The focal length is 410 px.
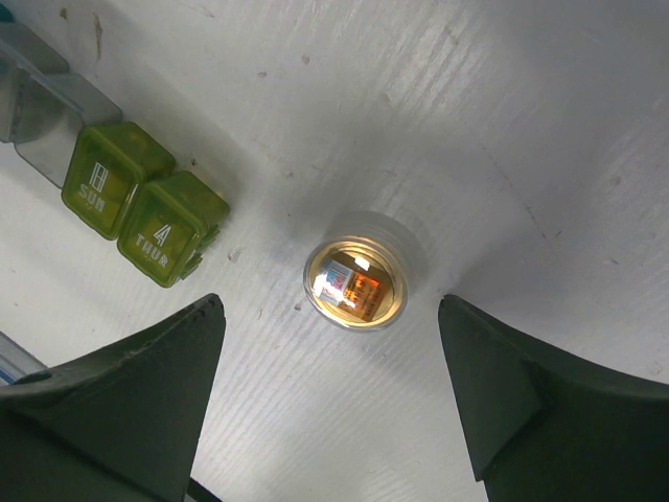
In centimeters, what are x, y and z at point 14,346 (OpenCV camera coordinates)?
(-23.4, 6.7, 29.2)

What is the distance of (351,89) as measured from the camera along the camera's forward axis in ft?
0.426

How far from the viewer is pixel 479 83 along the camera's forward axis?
0.384ft

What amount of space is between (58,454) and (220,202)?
113 mm

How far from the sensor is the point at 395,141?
5.21 inches

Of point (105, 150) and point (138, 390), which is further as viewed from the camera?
point (105, 150)

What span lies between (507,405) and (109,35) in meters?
0.180

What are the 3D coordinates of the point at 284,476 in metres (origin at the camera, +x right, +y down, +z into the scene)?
(-0.030, 0.132, 0.239)

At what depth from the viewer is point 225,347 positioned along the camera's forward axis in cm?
20.6

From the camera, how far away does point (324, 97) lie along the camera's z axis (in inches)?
5.27

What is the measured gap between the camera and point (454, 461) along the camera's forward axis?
0.186 meters

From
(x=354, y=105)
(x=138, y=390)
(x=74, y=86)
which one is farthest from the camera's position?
(x=74, y=86)

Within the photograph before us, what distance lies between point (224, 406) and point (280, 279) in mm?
101

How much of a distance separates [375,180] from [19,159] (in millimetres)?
180

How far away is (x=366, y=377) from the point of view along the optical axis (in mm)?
182

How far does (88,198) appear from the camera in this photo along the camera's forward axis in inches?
6.22

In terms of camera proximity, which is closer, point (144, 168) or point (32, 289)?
point (144, 168)
